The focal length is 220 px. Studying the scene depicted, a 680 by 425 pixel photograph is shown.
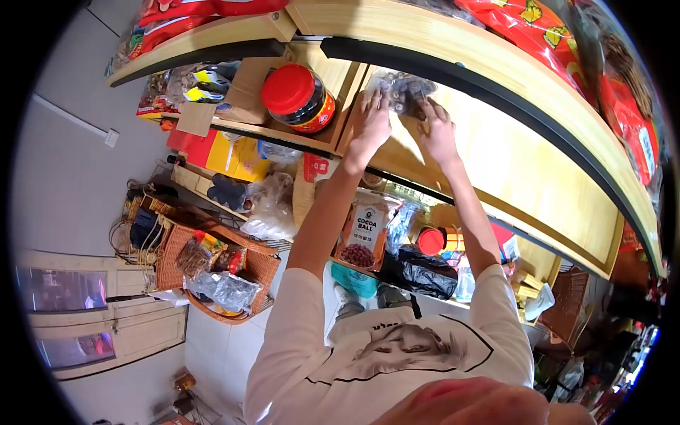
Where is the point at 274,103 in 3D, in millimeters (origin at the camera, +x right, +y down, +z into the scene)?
(-149, -230, 396)

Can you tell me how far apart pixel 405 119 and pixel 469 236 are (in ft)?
1.085

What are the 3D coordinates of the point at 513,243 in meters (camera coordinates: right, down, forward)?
(0.788, 0.142, 0.788)

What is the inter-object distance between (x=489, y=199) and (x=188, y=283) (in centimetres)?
135.2

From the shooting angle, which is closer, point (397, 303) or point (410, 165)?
point (410, 165)

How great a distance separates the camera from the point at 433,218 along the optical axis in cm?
87.2

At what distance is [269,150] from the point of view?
2.725 feet

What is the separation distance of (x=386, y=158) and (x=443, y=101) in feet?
0.785

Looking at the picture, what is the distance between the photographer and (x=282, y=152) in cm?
83.4

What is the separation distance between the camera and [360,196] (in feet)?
2.799

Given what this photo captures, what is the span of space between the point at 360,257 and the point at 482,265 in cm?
50.4

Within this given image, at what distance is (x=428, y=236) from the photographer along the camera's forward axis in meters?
0.729

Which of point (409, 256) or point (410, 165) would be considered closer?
point (410, 165)

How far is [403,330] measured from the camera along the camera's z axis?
0.412 m

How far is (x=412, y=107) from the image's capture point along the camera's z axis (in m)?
0.495

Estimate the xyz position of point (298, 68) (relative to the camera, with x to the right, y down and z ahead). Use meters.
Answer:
(-0.100, -0.311, 0.382)

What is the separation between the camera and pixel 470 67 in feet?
0.531

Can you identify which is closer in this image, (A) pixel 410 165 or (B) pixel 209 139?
(A) pixel 410 165

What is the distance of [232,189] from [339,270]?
882 millimetres

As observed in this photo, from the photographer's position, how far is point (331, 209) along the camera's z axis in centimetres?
36.1

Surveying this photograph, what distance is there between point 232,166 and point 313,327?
0.686 metres
